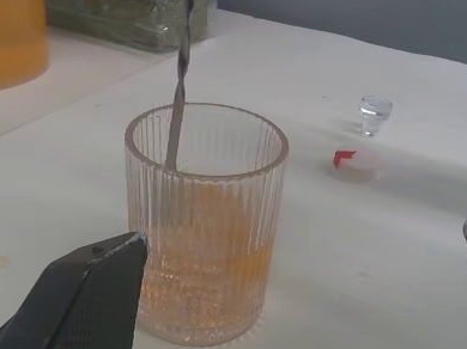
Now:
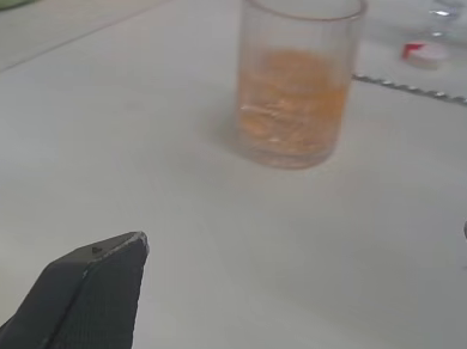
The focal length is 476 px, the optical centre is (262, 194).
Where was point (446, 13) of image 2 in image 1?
[374, 112]
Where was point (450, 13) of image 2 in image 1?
[379, 113]
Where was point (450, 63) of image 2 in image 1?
[386, 168]
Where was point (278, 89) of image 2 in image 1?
[185, 255]
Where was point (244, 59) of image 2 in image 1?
[140, 215]
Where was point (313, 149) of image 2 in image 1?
[237, 319]
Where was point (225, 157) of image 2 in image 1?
hidden
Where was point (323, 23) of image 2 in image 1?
[238, 177]
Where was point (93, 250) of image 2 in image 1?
on the gripper
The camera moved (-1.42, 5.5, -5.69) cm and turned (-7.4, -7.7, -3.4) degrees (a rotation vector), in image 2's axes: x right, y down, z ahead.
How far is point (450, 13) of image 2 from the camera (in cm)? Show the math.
Same point in image 1: (379, 113)
Lens distortion: small
Without the rotation = (379, 113) rotated by (7.4, 7.7, 3.4) degrees = (462, 52)
Disparity in y = 52 − 13 = 39 px
Pixels from centre = 52 − 194 = -142 px
Depth = (focal length × move down − pixels from centre × move ahead) ÷ disparity = (476 × 5.5 − (-142) × (-5.69)) ÷ 39 = (2618 − 807.98) ÷ 39 = 1810.02 ÷ 39 = 46.4 cm
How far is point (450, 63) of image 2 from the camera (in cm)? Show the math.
Same point in image 1: (386, 168)
Lens distortion: small
Without the rotation = (386, 168) rotated by (7.4, 7.7, 3.4) degrees = (463, 113)
Disparity in y = 113 − 63 = 50 px
Pixels from centre = 113 − 194 = -81 px
Depth = (focal length × move down − pixels from centre × move ahead) ÷ disparity = (476 × 5.5 − (-81) × (-5.69)) ÷ 50 = (2618 − 460.89) ÷ 50 = 2157.11 ÷ 50 = 43.1 cm
